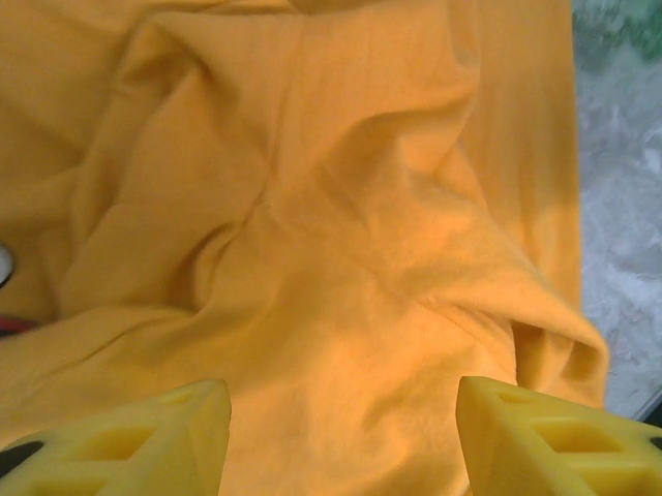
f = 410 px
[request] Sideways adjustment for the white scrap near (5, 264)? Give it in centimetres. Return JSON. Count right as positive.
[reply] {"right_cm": -10.7}
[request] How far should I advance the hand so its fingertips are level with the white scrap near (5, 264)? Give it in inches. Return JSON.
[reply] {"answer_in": 1.7}
